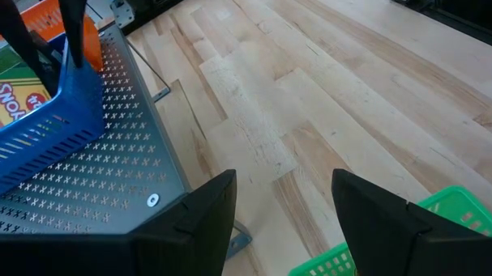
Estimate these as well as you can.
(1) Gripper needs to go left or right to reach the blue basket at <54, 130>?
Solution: left
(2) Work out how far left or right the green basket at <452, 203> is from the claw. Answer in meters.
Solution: right 0.138 m
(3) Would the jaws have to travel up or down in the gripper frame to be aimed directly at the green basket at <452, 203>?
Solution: down
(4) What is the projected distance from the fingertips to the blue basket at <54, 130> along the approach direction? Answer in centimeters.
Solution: ~9.7 cm
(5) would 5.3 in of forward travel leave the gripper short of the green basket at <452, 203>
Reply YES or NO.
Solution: NO
